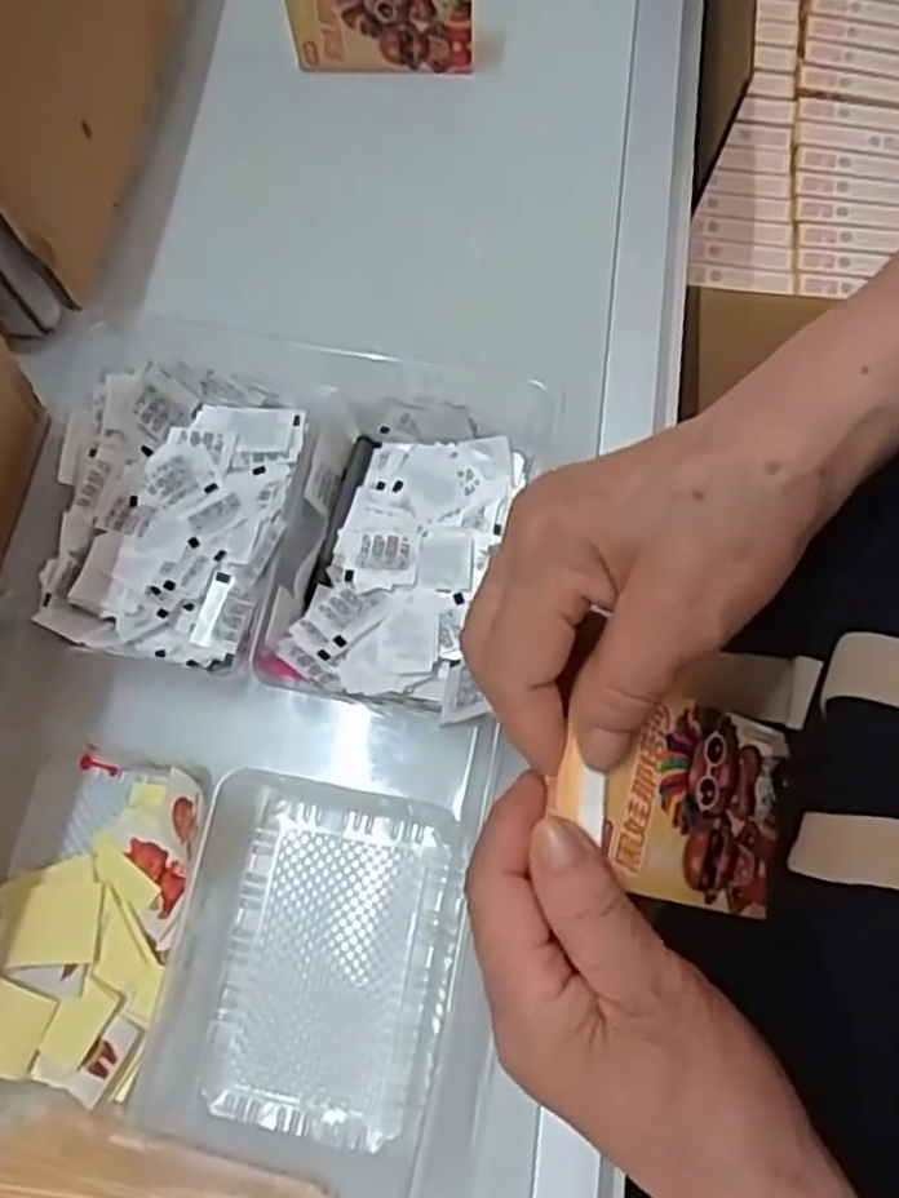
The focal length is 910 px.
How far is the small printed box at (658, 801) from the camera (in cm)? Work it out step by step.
Edges: (548, 808), (777, 808)
True size: about 7.8 cm
Size in pixels = 777 - 548 = 229 px
Depth = focal length * true size / size in pixels = 910 * 7.8 / 229 = 31.0 cm
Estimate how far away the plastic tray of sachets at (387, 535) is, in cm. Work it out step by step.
Edges: (441, 368), (443, 724)
True size: about 14.8 cm
Size in pixels = sqrt((443 - 441)^2 + (724 - 368)^2) = 356 px
Depth = focal length * true size / size in pixels = 910 * 14.8 / 356 = 37.8 cm
